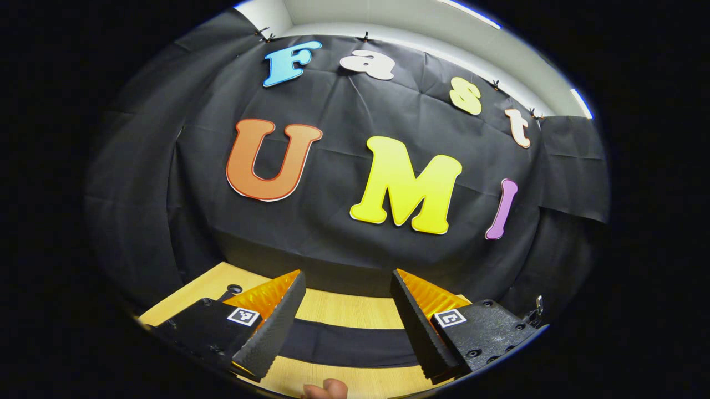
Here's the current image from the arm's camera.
Operator: Give me the range from the camera to point (480, 230). Report lengths in mm.
Robot: 553
Operator: Quick check: how far is point (421, 238) from point (371, 304) in mm?
Robot: 327
Operator: Distance of point (233, 141) from the lens in mm?
Robot: 500
Operator: Roughly how far is point (489, 147) from point (233, 141) in the actual scene in mm?
Robot: 999
Operator: Estimate the camera's range to point (370, 129). Report lengths in mm.
Robot: 524
Operator: Estimate the distance from the camera to point (371, 304). Report lengths in mm.
Robot: 542
